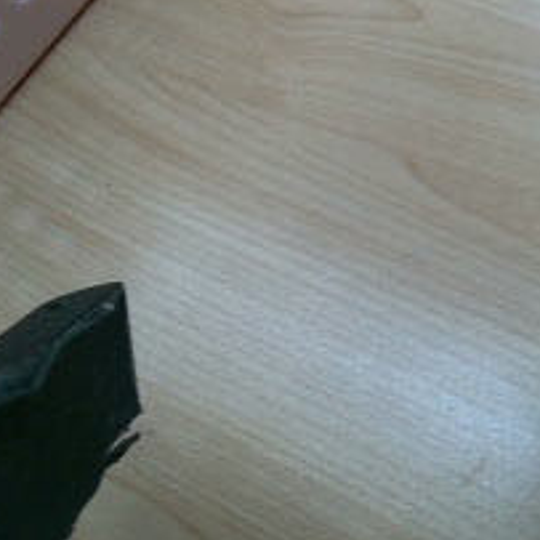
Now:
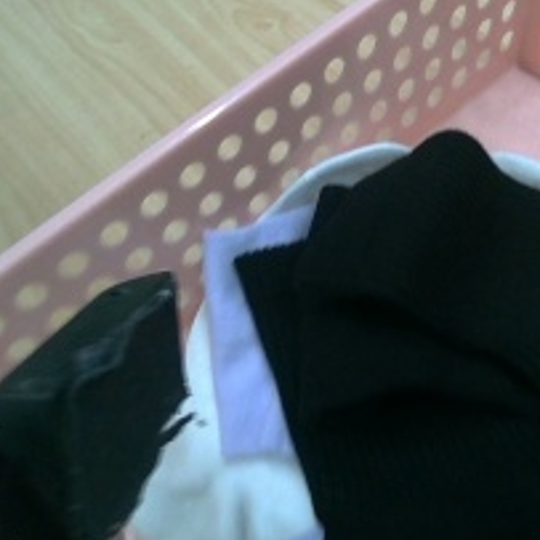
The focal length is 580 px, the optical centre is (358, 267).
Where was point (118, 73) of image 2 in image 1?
out of view
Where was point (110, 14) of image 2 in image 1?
out of view
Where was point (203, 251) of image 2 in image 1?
out of view
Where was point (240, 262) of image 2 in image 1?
out of view
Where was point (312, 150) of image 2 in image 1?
out of view
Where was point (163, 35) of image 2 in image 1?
out of view
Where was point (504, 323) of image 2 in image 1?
out of view
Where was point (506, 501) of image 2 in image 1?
out of view
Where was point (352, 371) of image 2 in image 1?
out of view
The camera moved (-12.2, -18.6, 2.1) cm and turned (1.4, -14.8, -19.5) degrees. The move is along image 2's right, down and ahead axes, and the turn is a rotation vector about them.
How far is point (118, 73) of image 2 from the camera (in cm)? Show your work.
In image 1: out of view, so can't triangulate
Depth ≈ 31.2 cm
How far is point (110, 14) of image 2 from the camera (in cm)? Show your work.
In image 1: out of view, so can't triangulate
Depth ≈ 33.6 cm
